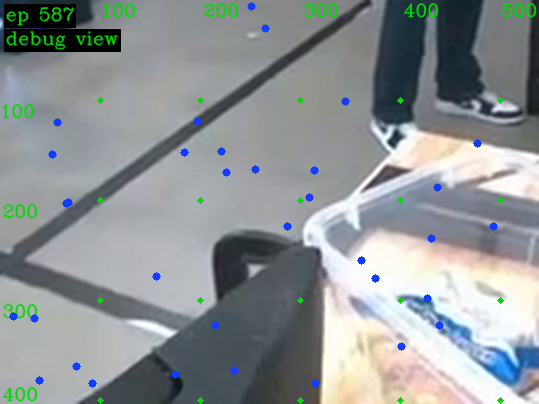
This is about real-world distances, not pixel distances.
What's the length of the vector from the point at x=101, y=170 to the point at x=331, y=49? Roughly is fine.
4 ft.

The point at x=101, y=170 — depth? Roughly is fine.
9 ft.

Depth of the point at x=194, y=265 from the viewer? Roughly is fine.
8 ft.

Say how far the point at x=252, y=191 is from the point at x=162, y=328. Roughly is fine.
2 ft.

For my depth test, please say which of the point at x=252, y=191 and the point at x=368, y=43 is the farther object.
The point at x=368, y=43.

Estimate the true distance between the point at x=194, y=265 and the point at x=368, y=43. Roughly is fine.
5 ft.

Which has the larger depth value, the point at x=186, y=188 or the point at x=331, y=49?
The point at x=331, y=49.

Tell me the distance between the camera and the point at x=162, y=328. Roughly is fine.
7 ft.

